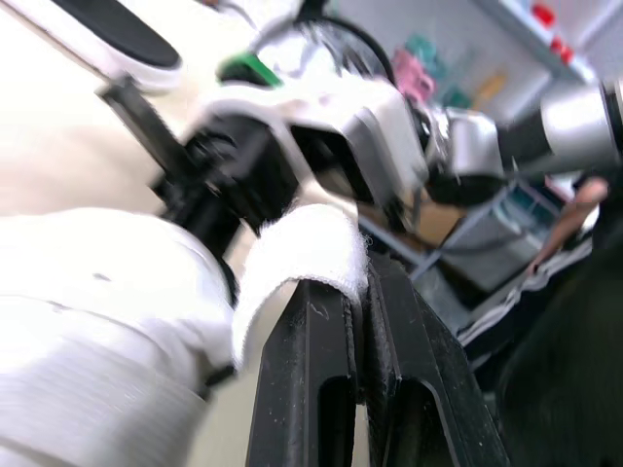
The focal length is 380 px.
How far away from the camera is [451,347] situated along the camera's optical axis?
0.064 metres

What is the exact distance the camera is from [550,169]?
29.3cm

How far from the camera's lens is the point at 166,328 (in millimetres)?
93

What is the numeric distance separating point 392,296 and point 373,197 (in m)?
0.086

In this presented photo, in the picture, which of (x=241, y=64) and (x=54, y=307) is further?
(x=241, y=64)

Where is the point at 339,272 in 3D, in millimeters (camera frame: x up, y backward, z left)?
(-7, -74, -5)

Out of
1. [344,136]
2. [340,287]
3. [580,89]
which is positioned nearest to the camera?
[340,287]

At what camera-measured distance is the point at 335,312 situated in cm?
6.7

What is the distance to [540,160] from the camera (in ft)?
0.956

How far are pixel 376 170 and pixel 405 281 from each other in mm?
78

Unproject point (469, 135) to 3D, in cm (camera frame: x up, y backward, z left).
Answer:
(8.0, -31.0, -12.8)

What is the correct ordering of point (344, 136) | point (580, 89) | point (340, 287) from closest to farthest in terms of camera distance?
point (340, 287) → point (344, 136) → point (580, 89)

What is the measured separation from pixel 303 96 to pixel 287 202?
0.048 meters

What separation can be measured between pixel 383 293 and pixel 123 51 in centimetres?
31.4

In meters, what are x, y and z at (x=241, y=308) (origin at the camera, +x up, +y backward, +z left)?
(-0.017, -0.085, 0.015)

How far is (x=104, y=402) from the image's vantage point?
0.078 metres

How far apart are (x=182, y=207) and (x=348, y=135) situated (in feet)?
0.253

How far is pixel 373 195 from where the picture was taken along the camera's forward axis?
15.1cm

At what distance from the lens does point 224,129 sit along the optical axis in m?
0.172

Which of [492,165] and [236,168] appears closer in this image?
[236,168]

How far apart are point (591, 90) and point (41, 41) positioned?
15.93 inches

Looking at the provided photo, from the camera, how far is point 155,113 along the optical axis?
0.162m
